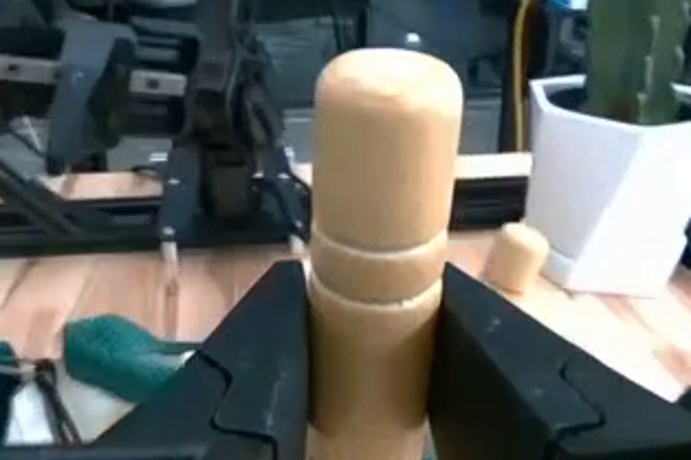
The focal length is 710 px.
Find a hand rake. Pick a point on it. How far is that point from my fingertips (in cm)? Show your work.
Where the fingertips would meet: pixel (373, 285), depth ≈ 10.9 cm
Hand rake: pixel (379, 287), depth ≈ 8.5 cm
Forward = object depth - fingertip depth = 8.5 - 10.9 = -2.4 cm
Right of the fingertips ≈ -0.2 cm
Down from the fingertips ≈ -0.4 cm
Distance = √(forward² + right² + down²) = √((-2.4)² + (-0.2)² + (-0.4)²) = 2.4 cm
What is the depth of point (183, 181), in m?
0.673
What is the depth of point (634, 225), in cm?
50.9
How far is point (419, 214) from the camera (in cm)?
8.2
